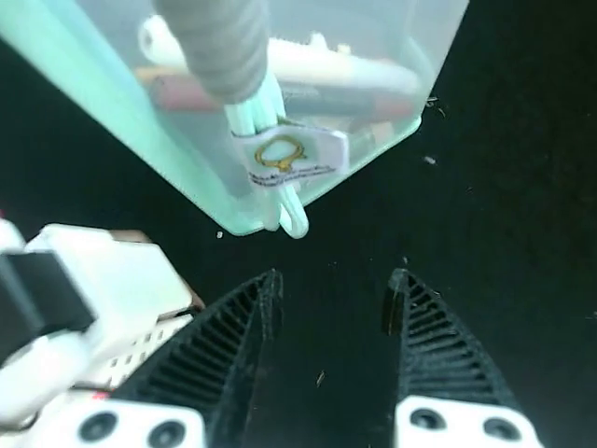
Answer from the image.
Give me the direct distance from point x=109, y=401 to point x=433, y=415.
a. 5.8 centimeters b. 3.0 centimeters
a.
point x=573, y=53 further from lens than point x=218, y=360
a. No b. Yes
b.
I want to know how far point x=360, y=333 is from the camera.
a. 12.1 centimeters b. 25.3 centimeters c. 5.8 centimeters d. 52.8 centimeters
b.
